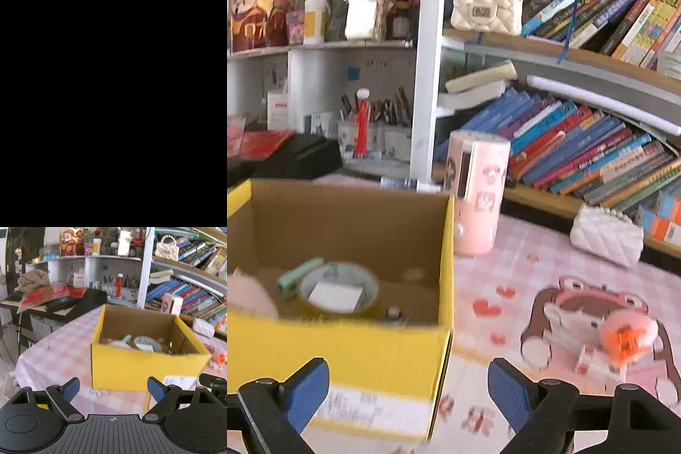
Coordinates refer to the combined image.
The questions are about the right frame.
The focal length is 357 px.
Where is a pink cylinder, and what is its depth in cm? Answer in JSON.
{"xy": [477, 192], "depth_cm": 43.8}
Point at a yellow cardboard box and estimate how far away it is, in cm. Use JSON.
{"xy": [286, 350], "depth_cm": 20.8}
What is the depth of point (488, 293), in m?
0.420
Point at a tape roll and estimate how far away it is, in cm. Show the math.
Position in the image: (338, 292)
Endpoints: (297, 289), (378, 291)
Apparent span = √((378 - 297)² + (291 - 289)²) = 81 px
Physical span ≈ 7.9 cm
Distance from the camera = focal length × physical span / apparent span = 357 × 7.9 / 81 = 34.8 cm
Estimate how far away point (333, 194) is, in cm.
37.2
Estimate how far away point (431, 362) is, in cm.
20.0
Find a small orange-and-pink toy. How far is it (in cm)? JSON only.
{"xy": [624, 339], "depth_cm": 29.3}
